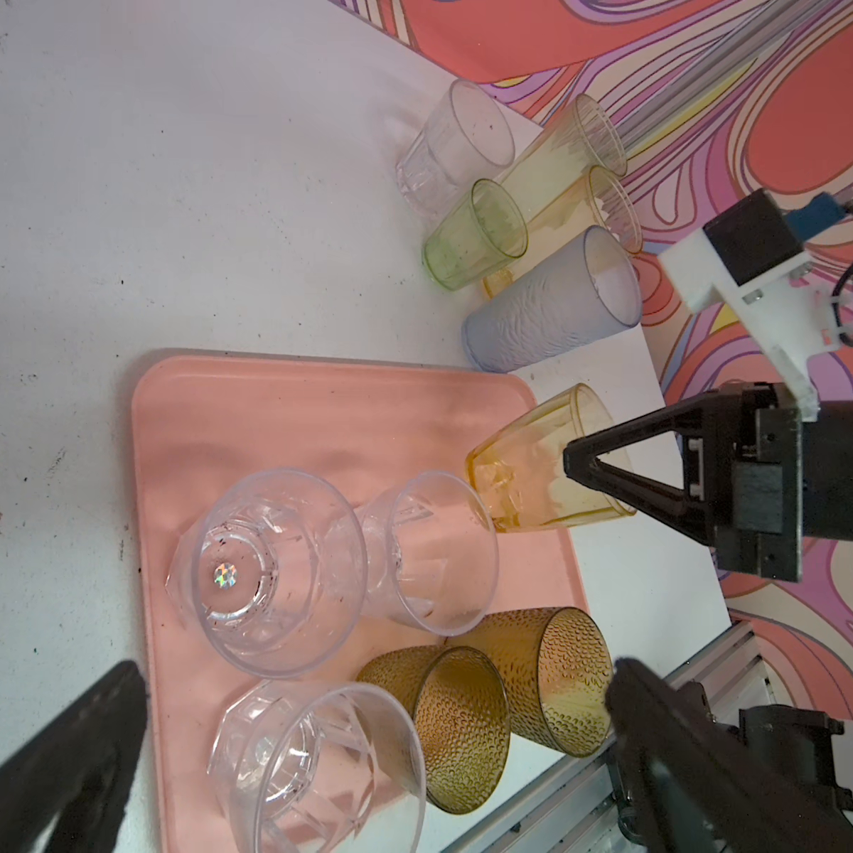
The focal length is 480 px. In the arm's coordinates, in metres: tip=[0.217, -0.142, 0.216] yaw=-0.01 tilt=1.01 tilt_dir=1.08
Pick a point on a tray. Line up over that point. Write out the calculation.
Tray: pixel (365, 424)
Spot straight below the gripper: (141, 650)
Offset right in the image ≈ 0.135 m
Offset up in the image ≈ 0.144 m
Image right, in the arm's axes = (cos(yaw), sin(yaw)) = (cos(-0.01), sin(-0.01)) = (1.000, -0.010)
Image up, in the arm's axes = (-sin(yaw), cos(yaw)) = (0.010, 1.000)
Move = offset right × image right + offset up × image up = 0.135 × (1.000, -0.010) + 0.144 × (0.010, 1.000) = (0.136, 0.143) m
New position = tip + move = (0.217, -0.142) + (0.136, 0.143) = (0.353, 0.001) m
Length of the move = √(0.136² + 0.143²) = 0.197 m
Lined up to begin with (within 0.02 m)? 0.197 ≥ 0.02, so no
